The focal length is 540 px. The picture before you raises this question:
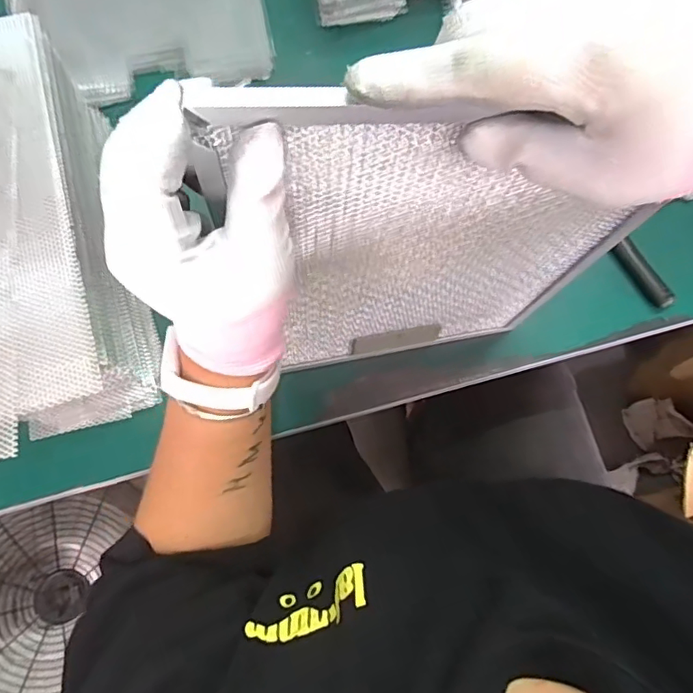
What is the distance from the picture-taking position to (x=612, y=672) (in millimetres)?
223

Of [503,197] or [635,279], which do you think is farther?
[635,279]

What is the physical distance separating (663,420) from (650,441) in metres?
0.064

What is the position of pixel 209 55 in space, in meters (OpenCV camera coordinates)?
(-0.157, -0.334, 0.621)

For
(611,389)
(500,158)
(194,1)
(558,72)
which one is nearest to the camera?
(558,72)

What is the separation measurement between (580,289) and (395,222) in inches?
15.58

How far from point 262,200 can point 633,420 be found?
4.111 feet

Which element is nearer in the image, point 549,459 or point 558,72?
point 558,72

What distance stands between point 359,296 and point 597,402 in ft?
3.543

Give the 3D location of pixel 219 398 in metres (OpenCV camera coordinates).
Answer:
(-0.072, 0.029, 0.304)

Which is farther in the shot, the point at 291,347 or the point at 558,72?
the point at 291,347

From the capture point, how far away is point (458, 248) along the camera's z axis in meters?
0.349

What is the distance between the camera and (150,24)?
2.063ft

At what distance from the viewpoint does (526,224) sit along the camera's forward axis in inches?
12.89

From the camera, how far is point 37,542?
86.3 cm

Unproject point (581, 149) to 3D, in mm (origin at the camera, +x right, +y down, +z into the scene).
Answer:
(90, -75, 207)

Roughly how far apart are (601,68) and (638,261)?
17.87 inches

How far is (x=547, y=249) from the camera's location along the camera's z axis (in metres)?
0.376

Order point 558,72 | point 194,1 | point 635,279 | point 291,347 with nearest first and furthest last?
point 558,72, point 291,347, point 635,279, point 194,1

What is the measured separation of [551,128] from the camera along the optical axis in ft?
0.694

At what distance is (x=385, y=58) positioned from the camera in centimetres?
19.4

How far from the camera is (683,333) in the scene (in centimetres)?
109.4

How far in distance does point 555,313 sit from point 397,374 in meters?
0.222
